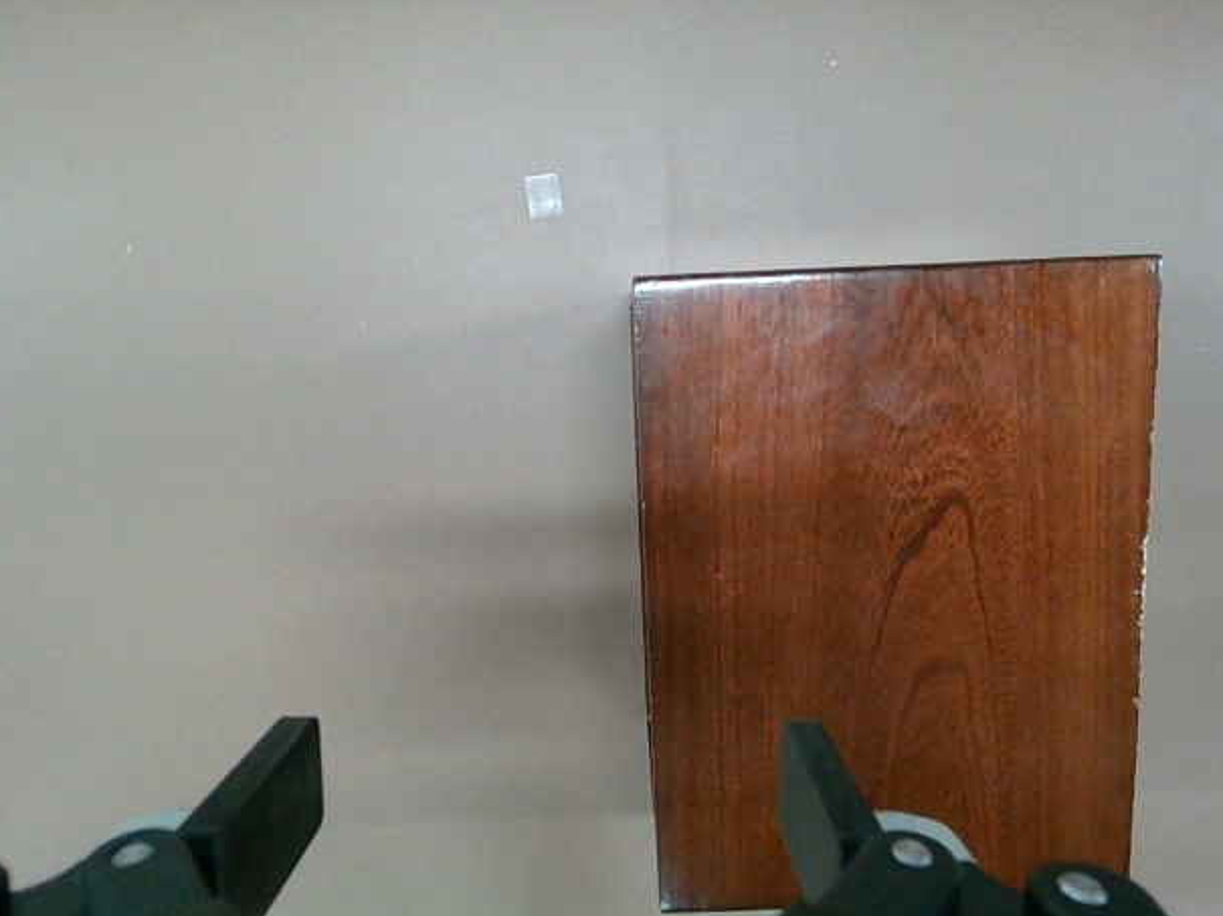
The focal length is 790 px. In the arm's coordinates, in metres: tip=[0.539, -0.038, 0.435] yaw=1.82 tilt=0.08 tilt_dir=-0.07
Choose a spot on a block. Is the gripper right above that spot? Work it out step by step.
Block: at (894, 455)
Where the gripper would land: (604, 428)
Offset right in the image ~ 0.150 m
Offset up in the image ~ 0.014 m (measured in the arm's xy plane; from this camera angle, the point appears below the landing spot)
Image right, in the arm's axes = (cos(yaw), sin(yaw)) = (cos(1.82), sin(1.82)) = (-0.247, 0.969)
Image up, in the arm's axes = (-sin(yaw), cos(yaw)) = (-0.969, -0.247)
Move = offset right * image right + offset up * image up = 0.150 * (-0.247, 0.969) + 0.014 * (-0.969, -0.247) = (-0.051, 0.142) m
Goal = tip + move = (0.539, -0.038) + (-0.051, 0.142) = (0.488, 0.104) m
Length of the move = sqrt((-0.051)**2 + 0.142**2) = 0.151 m
Lined up (within 0.02 m)? 0.151 >= 0.02, so no
